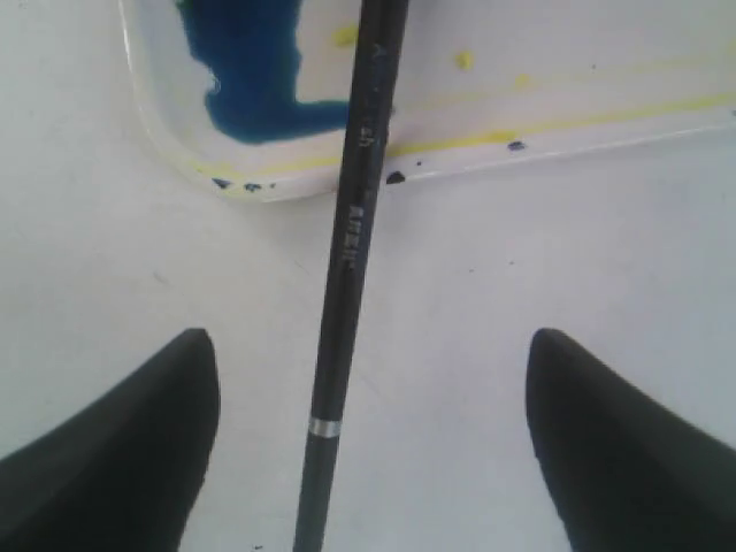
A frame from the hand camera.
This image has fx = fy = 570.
| straight-line distance point column 462, row 336 to point column 58, row 300 (meters) | 0.130 |
| straight-line distance point column 505, row 255 to point column 636, row 496 (meters) | 0.115 |
| straight-line distance point column 208, row 185 to point column 725, row 343 (meters) | 0.173 |
| estimated depth of point column 505, row 255 (meters) | 0.180 |
| deeper object, point column 58, row 300 vs point column 636, row 496 | point column 58, row 300 |
| estimated depth of point column 552, row 165 (meters) | 0.175 |
| depth of point column 462, row 336 (meters) | 0.184 |
